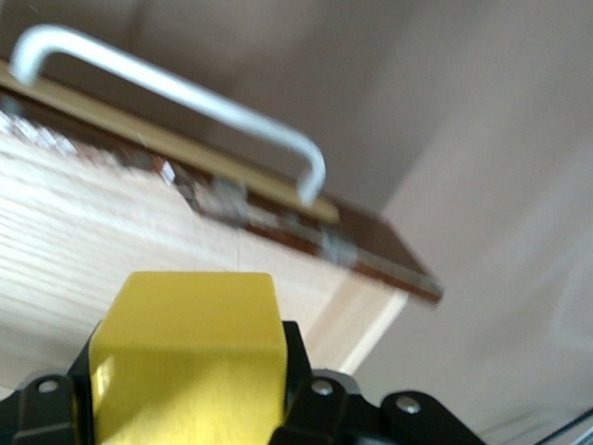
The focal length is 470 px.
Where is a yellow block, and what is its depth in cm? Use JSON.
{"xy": [188, 353], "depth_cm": 11.7}
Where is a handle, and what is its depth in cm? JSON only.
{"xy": [40, 40], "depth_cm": 23.4}
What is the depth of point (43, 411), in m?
0.106
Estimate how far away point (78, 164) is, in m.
0.288
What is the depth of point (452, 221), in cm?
44.0
